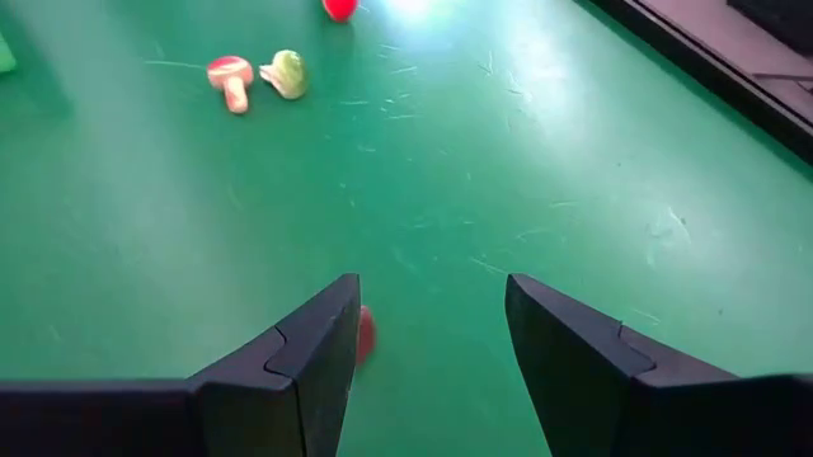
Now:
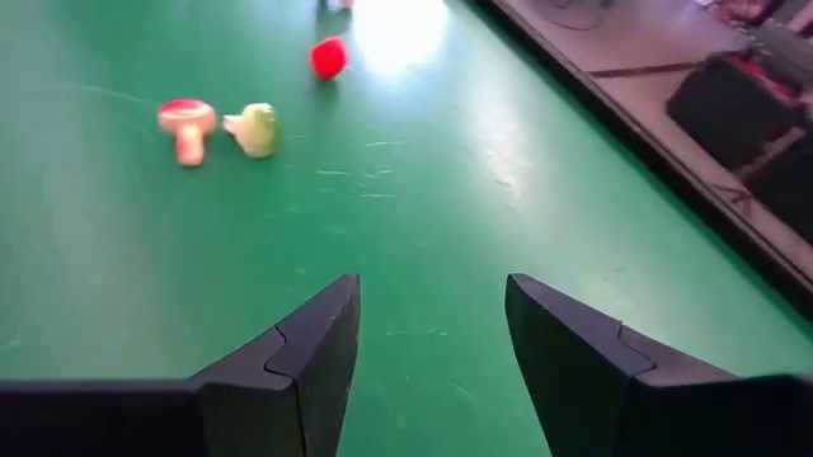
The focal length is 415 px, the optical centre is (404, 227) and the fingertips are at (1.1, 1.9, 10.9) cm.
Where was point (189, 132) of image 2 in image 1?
[234, 84]
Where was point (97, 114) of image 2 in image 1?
[156, 83]
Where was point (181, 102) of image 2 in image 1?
[223, 59]
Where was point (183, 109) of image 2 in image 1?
[226, 65]
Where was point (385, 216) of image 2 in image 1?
[410, 133]
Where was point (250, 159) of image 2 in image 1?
[287, 100]
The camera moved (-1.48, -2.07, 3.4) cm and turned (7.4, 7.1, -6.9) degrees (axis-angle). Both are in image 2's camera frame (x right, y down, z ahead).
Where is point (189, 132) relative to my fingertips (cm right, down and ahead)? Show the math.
In image 1: (234, 84)
Lens distortion: small, but the parallax is too slight for a reliable depth
Estimated depth: about 22.1 cm
Right of the camera = (x - centre x) * depth / focal length = (189 - 404) * 22.1 / 415 = -11.4 cm
Down from the camera = (y - centre y) * depth / focal length = (132 - 227) * 22.1 / 415 = -5.1 cm
Offset = (right, down, depth) - fingertips = (-11.4, -5.1, 22.1) - (1.1, 1.9, 10.9) = (-12.5, -7.0, 11.2) cm
Would closing now pinch that exact spot? no
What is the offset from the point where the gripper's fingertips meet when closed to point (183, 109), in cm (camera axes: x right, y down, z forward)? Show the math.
In image 1: (226, 65)
Lens distortion: small, but the parallax is too slight for a reliable depth
Estimated depth: about 22.1 cm
Right of the camera = (x - centre x) * depth / focal length = (183 - 404) * 22.1 / 415 = -11.8 cm
Down from the camera = (y - centre y) * depth / focal length = (109 - 227) * 22.1 / 415 = -6.3 cm
Offset = (right, down, depth) - fingertips = (-11.8, -6.3, 22.1) - (1.1, 1.9, 10.9) = (-12.9, -8.2, 11.2) cm
Would closing now pinch that exact spot? no
